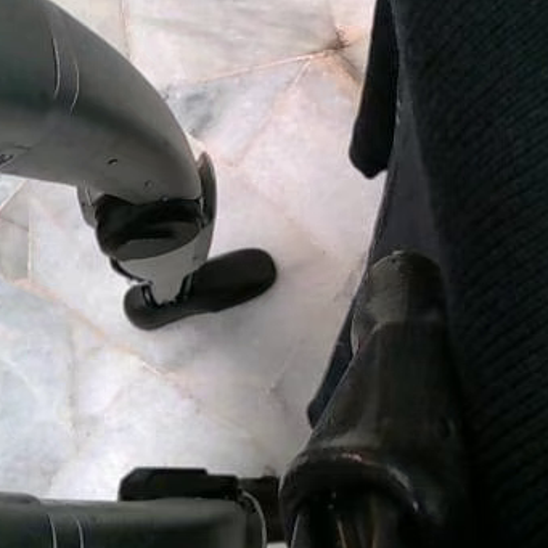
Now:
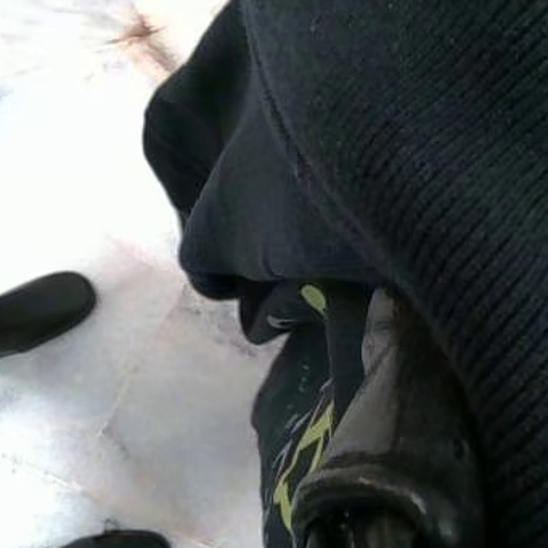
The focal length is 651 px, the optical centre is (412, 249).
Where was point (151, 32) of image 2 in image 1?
[345, 46]
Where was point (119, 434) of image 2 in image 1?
[283, 395]
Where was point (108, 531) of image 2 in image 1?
[266, 476]
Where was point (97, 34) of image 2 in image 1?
[299, 45]
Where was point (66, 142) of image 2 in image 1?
[266, 137]
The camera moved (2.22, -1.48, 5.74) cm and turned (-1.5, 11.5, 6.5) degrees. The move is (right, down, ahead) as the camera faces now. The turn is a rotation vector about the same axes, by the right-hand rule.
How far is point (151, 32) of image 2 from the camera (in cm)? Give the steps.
Same point in image 1: (345, 46)
Lens distortion: small
Corrected for the turn = (345, 46) rotated by (1.5, -11.5, -6.5) degrees = (182, 34)
Parallax in x = 182 - 151 = 31 px
Pixels from centre = 182 - 412 = -230 px
Depth = (focal length · move right - pixels from centre · move ahead) / parallax = (651 · 2.22 - (-230) · 5.74) / 31 = (1445.22 - (-1320.2)) / 31 = 2765.42 / 31 = 89.2 cm
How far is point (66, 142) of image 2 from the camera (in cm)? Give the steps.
Same point in image 1: (266, 137)
Lens distortion: small
Corrected for the turn = (266, 137) rotated by (1.5, -11.5, -6.5) degrees = (105, 137)
Parallax in x = 105 - 66 = 39 px
Pixels from centre = 105 - 412 = -307 px
Depth = (focal length · move right - pixels from centre · move ahead) / parallax = (651 · 2.22 - (-307) · 5.74) / 39 = (1445.22 - (-1762.18)) / 39 = 3207.4 / 39 = 82.2 cm
